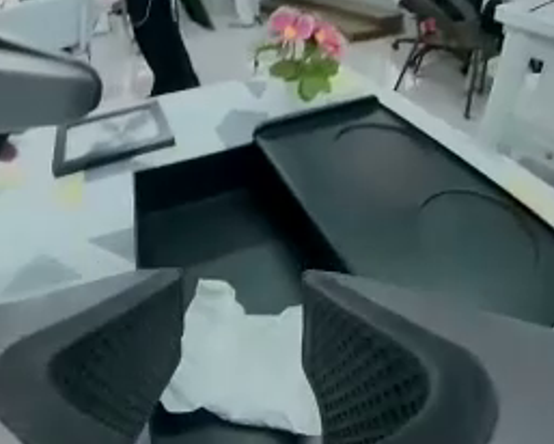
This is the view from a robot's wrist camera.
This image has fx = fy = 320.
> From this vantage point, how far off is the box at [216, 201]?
approximately 32.2 cm
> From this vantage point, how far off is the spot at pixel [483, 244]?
approximately 20.2 cm
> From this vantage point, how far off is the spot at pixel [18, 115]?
approximately 10.7 cm
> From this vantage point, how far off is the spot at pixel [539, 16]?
approximately 40.5 cm
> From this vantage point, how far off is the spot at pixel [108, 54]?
approximately 236.5 cm
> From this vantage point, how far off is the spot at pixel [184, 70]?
approximately 155.2 cm
